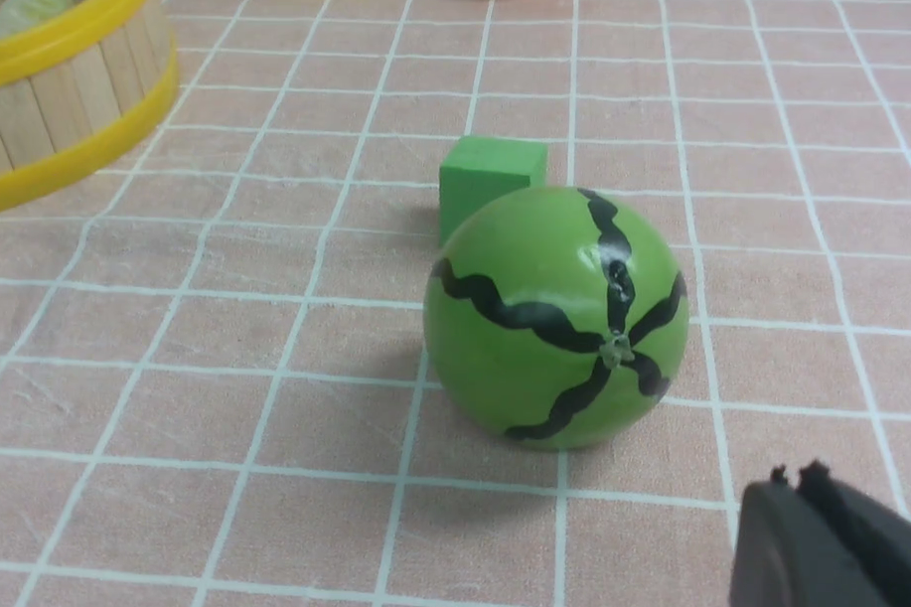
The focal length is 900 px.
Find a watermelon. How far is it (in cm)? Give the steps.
Pixel: (554, 292)
Edge pixels: (425, 309), (687, 326)
Apparent size = √((687 − 425)² + (326 − 309)²) = 263 px
True size ≈ 7.5 cm
Distance = focal length × true size / apparent size = 900 × 7.5 / 263 = 25.7 cm
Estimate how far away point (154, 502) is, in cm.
27.3
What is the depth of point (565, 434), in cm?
25.8
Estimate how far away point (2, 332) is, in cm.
33.1
